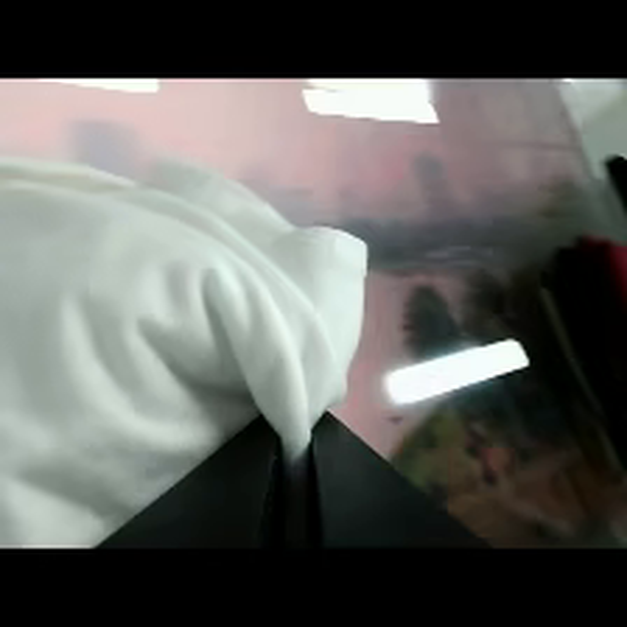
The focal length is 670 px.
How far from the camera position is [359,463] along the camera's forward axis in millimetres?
138

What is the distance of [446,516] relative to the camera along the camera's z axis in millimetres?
116

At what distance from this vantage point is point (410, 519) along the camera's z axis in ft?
0.385

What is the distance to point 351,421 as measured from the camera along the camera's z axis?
0.699 meters

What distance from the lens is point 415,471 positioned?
0.720 meters
